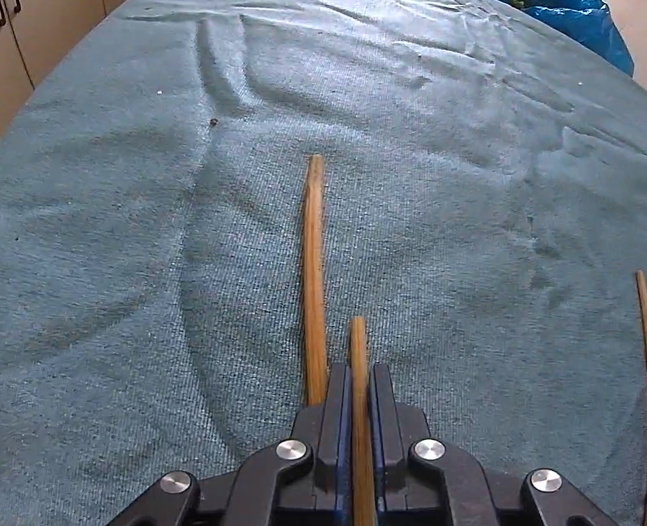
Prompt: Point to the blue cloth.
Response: (120, 266)

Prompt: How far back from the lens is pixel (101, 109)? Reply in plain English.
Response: The z-distance from the camera to pixel (101, 109) is 0.165 m.

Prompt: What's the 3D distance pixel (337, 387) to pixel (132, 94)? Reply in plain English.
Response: From pixel (337, 387) to pixel (132, 94) it is 0.182 m.

